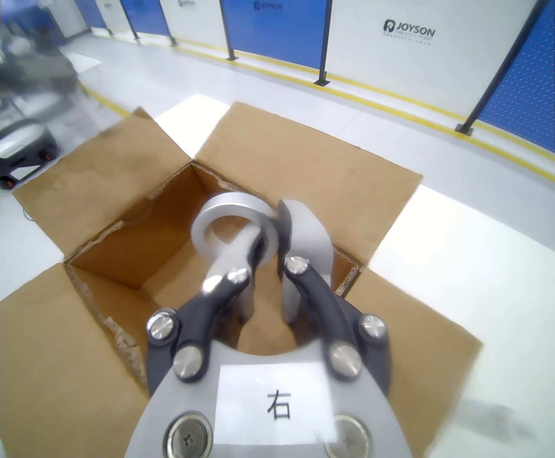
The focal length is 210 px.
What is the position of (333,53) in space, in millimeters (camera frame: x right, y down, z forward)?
(632, -1734, 2056)

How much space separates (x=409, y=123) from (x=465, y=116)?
0.469 meters

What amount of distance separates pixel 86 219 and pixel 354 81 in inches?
103.72

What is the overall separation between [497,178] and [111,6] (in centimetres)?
610.8

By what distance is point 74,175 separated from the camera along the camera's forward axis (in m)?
0.289

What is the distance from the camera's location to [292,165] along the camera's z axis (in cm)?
27.8

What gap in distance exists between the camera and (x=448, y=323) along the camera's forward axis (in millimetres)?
182

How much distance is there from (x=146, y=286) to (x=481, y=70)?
2452 millimetres

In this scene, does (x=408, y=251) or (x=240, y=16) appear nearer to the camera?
(x=408, y=251)

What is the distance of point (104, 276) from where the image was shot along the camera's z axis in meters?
0.323

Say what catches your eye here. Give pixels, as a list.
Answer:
- silver metal ring (232, 203)

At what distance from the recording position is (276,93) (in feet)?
7.433

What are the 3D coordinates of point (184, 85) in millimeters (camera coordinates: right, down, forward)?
(-1085, -1705, 2528)

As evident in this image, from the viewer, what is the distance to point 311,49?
2.160 meters

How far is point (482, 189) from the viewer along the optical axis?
4.545ft

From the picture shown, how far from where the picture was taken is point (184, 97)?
2.368m

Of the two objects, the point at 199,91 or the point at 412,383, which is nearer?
the point at 412,383

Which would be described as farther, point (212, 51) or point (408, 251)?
point (212, 51)
